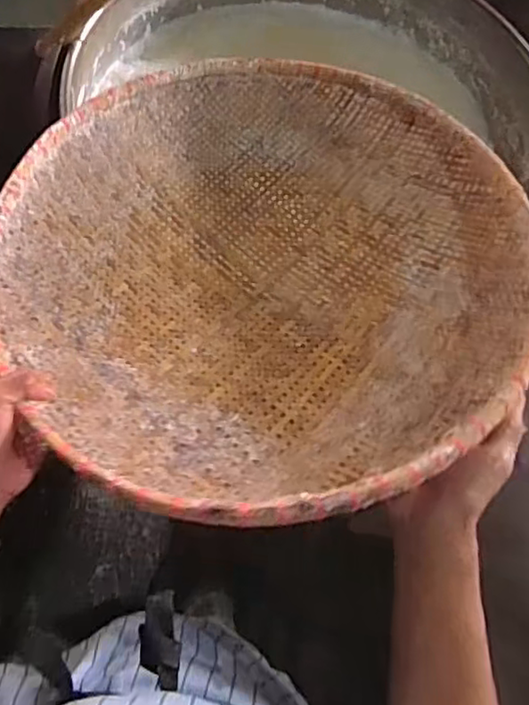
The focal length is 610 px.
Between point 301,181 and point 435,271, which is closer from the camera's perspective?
point 435,271

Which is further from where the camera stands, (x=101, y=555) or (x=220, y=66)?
(x=101, y=555)

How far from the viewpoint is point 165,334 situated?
616 mm

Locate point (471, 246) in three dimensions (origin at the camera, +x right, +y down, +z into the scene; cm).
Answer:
(21.4, -11.8, 65.5)

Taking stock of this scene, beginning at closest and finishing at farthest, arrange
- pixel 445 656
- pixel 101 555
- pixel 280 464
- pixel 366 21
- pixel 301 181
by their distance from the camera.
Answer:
pixel 445 656 → pixel 280 464 → pixel 301 181 → pixel 366 21 → pixel 101 555

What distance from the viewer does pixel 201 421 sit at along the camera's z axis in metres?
0.558

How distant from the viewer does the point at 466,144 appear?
26.51 inches

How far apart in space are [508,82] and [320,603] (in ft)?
3.442

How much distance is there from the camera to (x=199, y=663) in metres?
0.626

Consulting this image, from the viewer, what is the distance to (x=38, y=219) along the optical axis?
0.622m

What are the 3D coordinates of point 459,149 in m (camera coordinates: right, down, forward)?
(0.218, -0.234, 0.682)

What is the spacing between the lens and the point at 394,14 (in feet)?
3.691

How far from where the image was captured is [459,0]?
1.022 metres

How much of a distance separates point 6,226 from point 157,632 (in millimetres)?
395

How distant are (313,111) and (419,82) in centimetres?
39.3

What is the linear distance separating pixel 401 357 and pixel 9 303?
0.376 meters

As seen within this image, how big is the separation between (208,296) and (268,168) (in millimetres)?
204

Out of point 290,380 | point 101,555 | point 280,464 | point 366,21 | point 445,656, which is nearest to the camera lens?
point 445,656

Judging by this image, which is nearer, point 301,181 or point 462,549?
point 462,549

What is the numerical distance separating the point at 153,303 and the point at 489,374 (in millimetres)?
323

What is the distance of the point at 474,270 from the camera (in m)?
0.636

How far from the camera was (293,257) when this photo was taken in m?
0.693

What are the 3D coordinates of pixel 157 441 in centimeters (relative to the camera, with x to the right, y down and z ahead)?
(-9.3, 6.9, 53.0)
